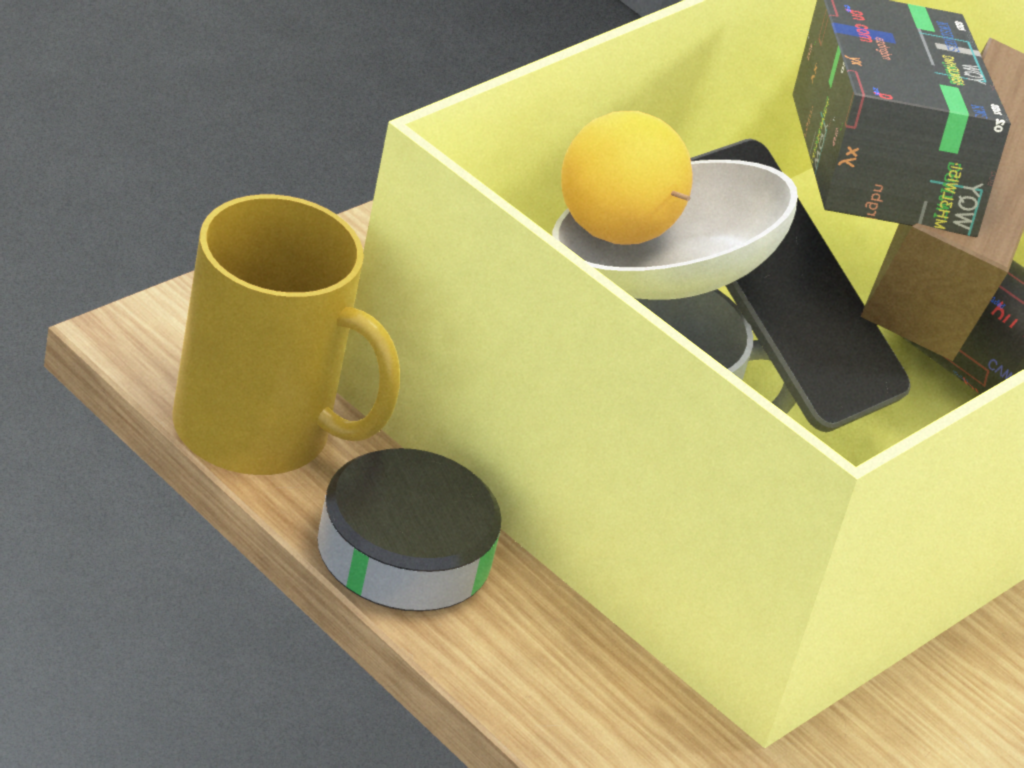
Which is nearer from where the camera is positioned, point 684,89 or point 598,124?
point 598,124

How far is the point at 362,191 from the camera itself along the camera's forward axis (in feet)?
9.68

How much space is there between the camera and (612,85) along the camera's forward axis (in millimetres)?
1605

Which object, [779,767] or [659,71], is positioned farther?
[659,71]

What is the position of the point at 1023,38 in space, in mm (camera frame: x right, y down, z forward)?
(279, -189, 1704)

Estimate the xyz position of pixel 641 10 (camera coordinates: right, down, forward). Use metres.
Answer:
(0.136, -0.391, 3.269)

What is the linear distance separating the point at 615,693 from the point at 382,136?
1619mm

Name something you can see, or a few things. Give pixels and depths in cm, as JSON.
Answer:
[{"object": "can", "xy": [409, 529], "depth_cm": 147.1}, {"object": "bowl", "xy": [703, 236], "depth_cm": 154.3}]

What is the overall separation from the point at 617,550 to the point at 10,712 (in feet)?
3.27

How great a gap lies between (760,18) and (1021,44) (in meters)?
0.15

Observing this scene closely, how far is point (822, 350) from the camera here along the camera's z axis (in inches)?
61.57

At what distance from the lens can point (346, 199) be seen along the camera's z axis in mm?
2937

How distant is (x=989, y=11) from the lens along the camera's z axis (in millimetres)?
1714

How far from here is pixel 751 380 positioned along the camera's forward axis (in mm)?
1659

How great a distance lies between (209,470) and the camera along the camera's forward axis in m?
1.53

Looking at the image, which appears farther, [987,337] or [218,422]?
[987,337]

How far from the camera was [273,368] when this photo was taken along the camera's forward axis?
149.0 centimetres

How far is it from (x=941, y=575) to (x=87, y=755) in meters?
1.02
